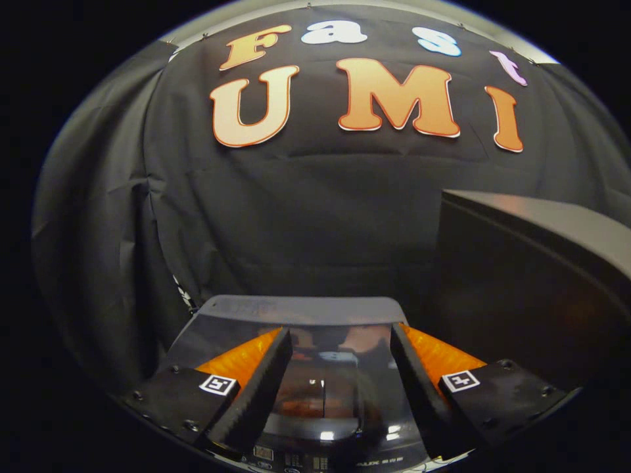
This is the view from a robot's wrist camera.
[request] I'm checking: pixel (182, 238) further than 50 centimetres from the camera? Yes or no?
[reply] yes
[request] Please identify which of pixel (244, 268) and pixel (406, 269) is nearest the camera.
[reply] pixel (406, 269)
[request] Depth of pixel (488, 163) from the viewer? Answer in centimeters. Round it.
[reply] 49
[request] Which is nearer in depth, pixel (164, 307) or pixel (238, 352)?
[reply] pixel (238, 352)
